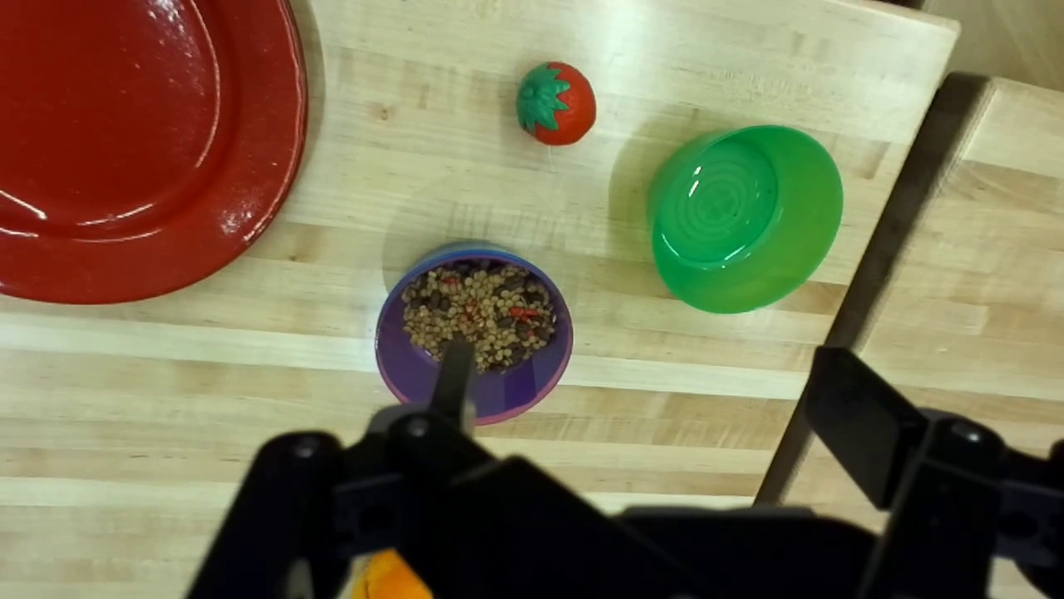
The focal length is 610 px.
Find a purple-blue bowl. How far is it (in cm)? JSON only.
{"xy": [508, 392], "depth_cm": 40.0}
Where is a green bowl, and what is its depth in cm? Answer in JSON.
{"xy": [744, 206], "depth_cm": 40.3}
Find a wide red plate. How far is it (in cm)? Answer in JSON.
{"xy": [153, 98], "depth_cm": 32.5}
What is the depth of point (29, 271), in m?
0.342
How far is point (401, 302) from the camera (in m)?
0.377
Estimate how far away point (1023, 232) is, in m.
0.445
